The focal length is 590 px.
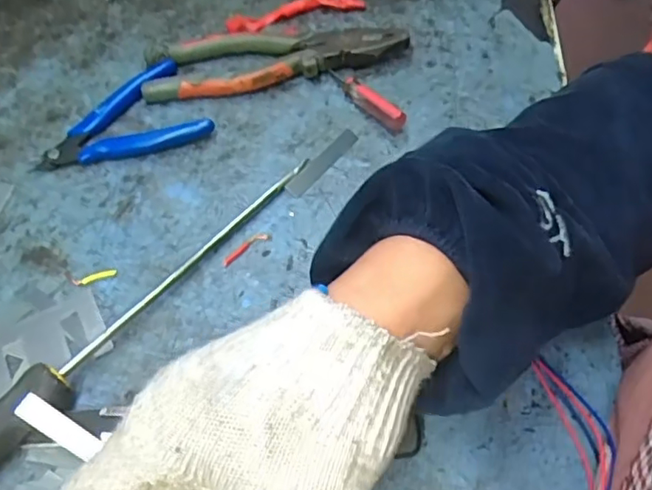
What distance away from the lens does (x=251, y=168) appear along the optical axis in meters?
0.397

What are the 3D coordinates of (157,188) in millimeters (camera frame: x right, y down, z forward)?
(-111, -37, 389)

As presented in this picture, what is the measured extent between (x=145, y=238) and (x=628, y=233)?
10.66 inches

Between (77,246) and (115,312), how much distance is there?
0.057 metres

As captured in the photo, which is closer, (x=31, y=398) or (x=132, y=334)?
(x=31, y=398)

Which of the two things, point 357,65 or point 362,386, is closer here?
point 362,386

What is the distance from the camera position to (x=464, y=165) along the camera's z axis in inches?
9.38

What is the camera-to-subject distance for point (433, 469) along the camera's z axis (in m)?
0.294

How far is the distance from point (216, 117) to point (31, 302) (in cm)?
17.5

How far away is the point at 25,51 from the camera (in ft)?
1.555

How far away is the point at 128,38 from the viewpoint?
478 mm

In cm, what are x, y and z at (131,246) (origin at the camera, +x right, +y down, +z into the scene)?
(-12.1, 0.1, 36.7)

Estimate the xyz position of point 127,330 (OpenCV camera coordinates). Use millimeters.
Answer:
(-114, 49, 339)

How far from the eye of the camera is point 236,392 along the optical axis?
19.7cm

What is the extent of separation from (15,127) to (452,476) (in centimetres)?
37.8

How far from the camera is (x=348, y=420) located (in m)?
0.194

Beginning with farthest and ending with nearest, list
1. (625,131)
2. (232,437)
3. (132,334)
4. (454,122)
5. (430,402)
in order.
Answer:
(454,122)
(132,334)
(625,131)
(430,402)
(232,437)

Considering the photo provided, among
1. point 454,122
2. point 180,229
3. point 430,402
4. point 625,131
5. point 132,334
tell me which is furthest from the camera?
point 454,122

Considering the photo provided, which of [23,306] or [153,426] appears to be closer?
[153,426]

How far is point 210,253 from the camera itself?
364mm

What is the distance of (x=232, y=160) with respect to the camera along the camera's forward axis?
0.402 metres

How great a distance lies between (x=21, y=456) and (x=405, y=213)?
23.2cm

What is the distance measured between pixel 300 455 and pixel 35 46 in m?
0.432
